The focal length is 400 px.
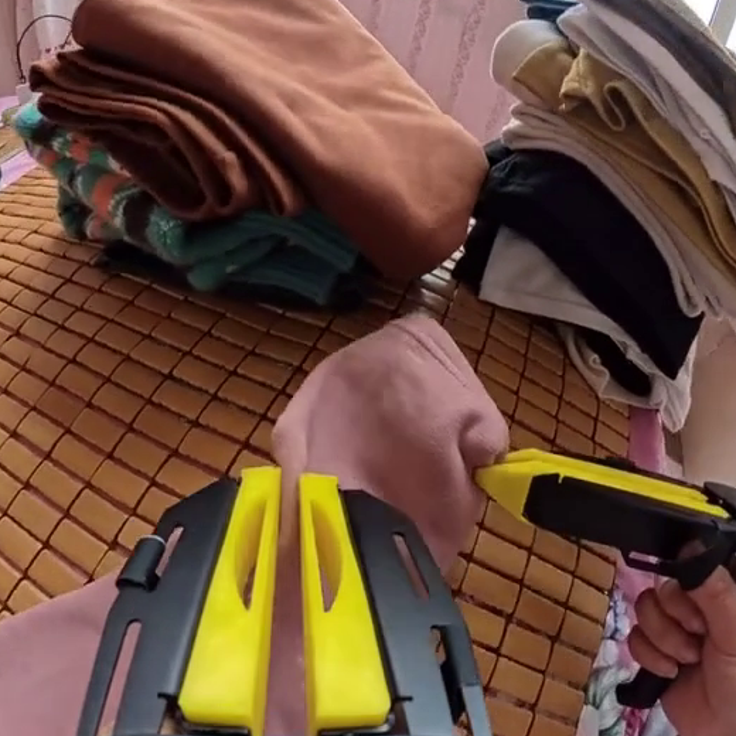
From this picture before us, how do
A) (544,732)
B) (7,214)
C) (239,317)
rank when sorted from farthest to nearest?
(7,214) > (239,317) > (544,732)

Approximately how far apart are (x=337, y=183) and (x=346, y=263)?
91 mm

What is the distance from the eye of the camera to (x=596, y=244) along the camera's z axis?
317mm

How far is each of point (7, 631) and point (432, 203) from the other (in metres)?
0.370

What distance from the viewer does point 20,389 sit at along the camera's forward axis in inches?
9.27

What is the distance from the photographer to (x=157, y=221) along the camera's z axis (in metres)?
0.243

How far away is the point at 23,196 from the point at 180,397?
1.517 ft

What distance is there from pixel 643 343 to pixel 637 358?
1.6 centimetres

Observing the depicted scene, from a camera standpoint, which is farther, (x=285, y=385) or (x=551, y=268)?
(x=551, y=268)

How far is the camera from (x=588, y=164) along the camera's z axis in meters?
0.308

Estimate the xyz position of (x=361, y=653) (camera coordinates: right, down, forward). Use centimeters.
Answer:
(0.1, 5.1, 6.1)

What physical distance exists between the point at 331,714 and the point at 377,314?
0.317 metres

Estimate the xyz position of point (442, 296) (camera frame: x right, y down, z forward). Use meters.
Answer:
(0.071, -0.069, 0.385)

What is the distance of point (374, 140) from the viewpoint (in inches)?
10.05

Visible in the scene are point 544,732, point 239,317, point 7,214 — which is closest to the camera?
point 544,732

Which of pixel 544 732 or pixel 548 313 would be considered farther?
pixel 548 313

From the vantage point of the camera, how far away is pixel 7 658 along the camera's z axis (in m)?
0.120

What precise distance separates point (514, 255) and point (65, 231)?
0.457 m

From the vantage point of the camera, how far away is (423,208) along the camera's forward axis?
9.78 inches

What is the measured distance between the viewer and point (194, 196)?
0.227 m

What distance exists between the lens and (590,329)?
1.185 ft

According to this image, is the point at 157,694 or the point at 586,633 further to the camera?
the point at 586,633

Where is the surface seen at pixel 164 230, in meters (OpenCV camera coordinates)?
(-0.130, -0.099, 0.244)
